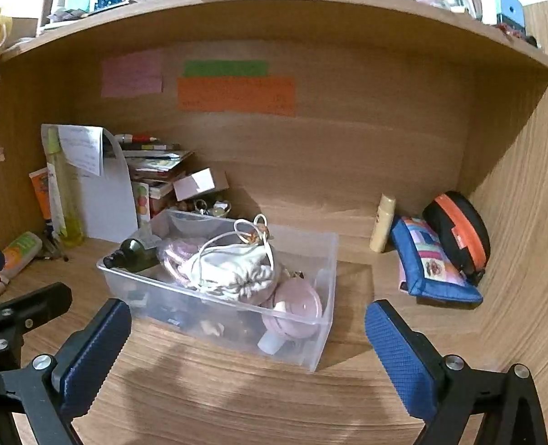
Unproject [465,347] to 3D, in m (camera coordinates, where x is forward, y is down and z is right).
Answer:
(0.278, 0.162, 0.258)

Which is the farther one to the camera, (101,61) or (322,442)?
(101,61)

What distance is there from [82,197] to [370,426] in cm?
52.8

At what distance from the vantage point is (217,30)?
0.32m

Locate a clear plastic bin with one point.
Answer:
[325, 281]

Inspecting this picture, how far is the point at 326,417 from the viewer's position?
0.21m

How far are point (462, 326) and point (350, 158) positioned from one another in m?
0.33

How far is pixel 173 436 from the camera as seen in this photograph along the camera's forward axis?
0.17 metres

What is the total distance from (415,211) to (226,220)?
348 millimetres

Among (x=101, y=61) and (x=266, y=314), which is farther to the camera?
(x=101, y=61)

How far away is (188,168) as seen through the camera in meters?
0.49

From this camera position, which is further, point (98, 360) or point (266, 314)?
point (266, 314)

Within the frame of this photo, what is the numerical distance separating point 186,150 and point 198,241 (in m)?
0.20

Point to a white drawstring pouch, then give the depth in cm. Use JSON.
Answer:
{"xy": [233, 270], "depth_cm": 23.2}

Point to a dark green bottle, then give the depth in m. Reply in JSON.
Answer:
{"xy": [133, 256], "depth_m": 0.277}

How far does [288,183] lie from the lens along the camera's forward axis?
0.49 meters

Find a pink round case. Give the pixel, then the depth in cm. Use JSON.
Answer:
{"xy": [297, 309], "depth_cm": 25.2}

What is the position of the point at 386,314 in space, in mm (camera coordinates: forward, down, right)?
(93, 33, 42)

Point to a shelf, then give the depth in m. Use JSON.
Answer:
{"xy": [251, 9], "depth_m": 0.221}

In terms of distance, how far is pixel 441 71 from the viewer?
36.8cm

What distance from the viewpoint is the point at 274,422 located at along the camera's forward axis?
203mm

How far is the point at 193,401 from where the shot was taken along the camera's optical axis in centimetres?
21.2
